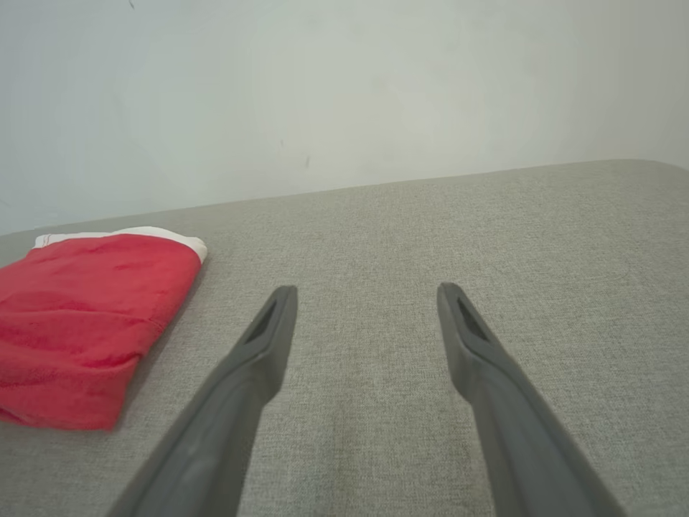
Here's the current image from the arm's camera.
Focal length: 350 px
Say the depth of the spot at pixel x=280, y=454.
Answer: About 169 mm from the camera.
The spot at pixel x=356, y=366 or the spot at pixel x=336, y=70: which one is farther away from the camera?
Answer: The spot at pixel x=336, y=70, by depth.
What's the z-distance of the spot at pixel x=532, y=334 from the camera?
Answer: 194 mm or so.
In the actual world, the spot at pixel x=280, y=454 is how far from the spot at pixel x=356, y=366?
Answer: The distance is about 60 mm.
